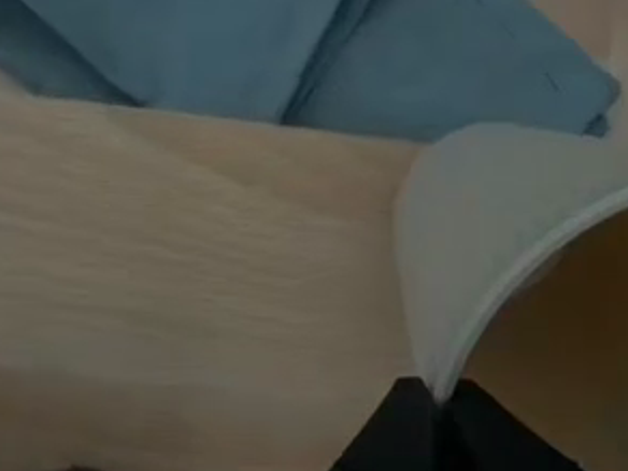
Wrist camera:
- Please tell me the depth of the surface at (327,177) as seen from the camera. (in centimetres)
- Looks like 22.4 cm.
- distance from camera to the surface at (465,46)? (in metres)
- Approximately 0.261 m.
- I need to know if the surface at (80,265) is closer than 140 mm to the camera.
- No.
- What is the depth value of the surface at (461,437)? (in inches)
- Looks like 3.2 in.
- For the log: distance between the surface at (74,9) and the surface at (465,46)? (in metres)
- That's roughly 0.137 m.
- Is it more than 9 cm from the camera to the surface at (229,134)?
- Yes.
